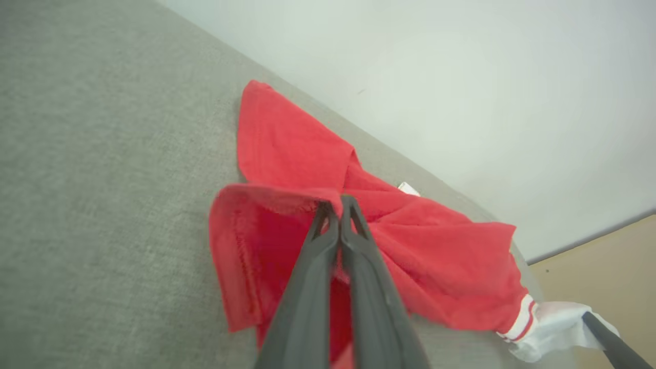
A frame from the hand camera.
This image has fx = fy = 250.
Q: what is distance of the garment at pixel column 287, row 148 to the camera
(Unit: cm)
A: ~21 cm
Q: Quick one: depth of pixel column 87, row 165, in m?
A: ~0.12 m
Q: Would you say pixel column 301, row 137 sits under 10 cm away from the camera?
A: no
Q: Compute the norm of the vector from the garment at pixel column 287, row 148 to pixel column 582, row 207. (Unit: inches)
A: ~46 in
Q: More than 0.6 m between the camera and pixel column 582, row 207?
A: yes
